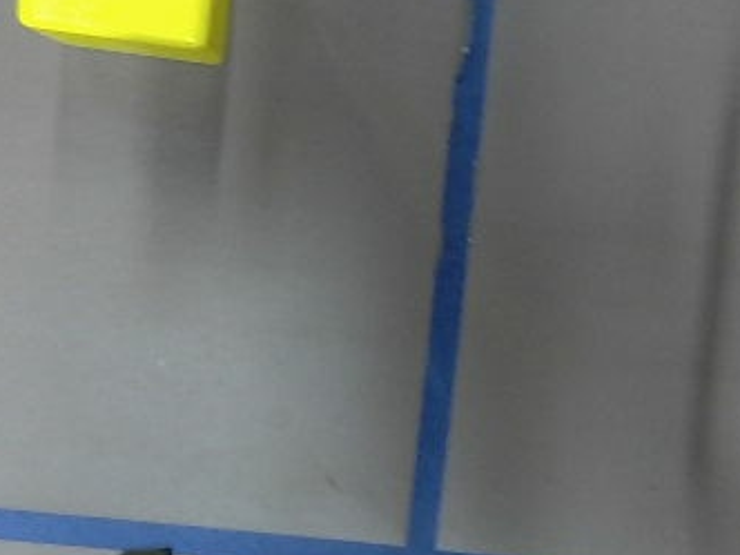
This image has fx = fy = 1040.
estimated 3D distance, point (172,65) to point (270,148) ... 4cm
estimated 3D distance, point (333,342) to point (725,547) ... 15cm
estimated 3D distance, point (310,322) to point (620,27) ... 14cm
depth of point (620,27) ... 33cm
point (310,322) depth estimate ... 34cm
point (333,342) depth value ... 34cm
